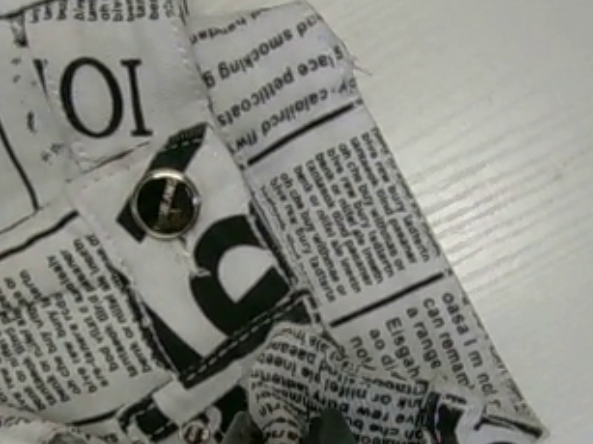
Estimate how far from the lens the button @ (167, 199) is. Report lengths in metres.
Roughly 0.187 m.
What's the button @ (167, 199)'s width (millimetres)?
Something like 16 mm.
